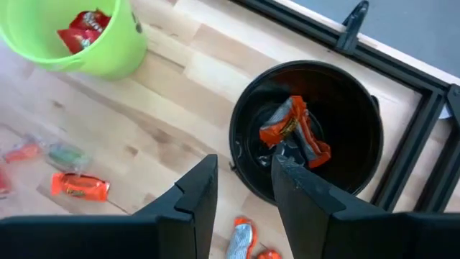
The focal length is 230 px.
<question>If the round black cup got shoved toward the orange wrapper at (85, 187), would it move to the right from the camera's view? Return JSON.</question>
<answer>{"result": "no"}</answer>
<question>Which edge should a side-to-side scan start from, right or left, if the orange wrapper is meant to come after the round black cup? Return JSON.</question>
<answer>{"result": "right"}</answer>
